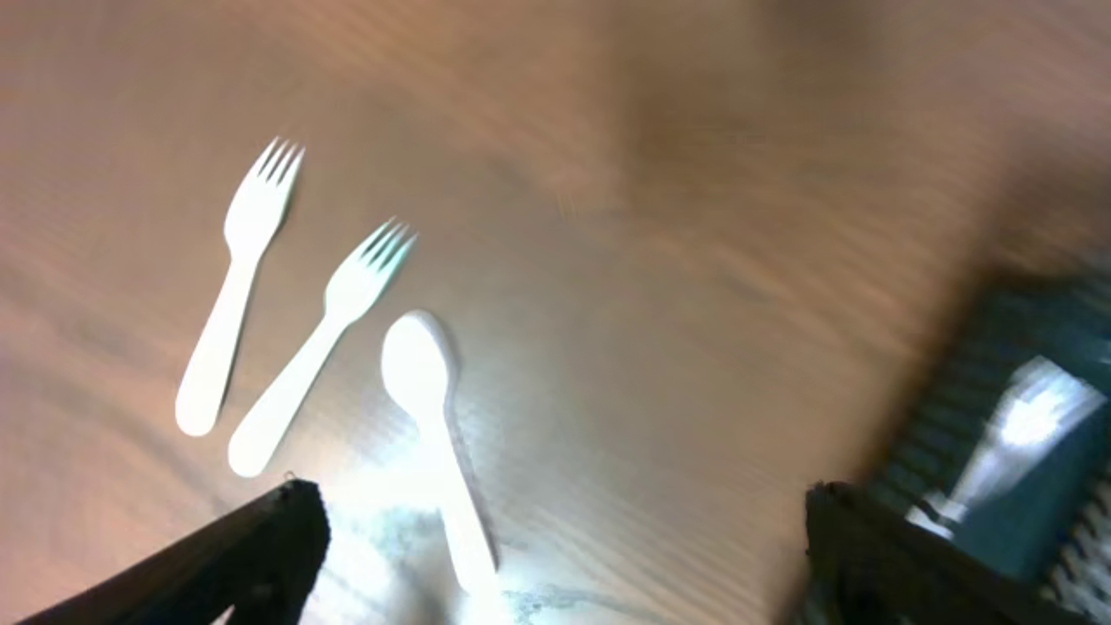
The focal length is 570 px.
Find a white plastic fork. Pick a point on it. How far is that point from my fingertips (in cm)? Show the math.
Where the fingertips would meet: pixel (553, 512), depth ≈ 9.5 cm
White plastic fork: pixel (368, 268), depth ≈ 31.1 cm
Ahead = object depth - fingertip depth = 31.1 - 9.5 = 21.6 cm
Right of the fingertips ≈ -10.4 cm
Down from the fingertips ≈ -5.9 cm
Total distance = √(ahead² + right² + down²) = √(21.6² + (-10.4)² + (-5.9)²) = 24.7 cm
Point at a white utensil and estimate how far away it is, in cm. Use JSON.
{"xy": [419, 370], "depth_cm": 31.4}
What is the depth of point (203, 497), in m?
0.322
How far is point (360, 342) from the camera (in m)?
0.314
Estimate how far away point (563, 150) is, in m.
0.304
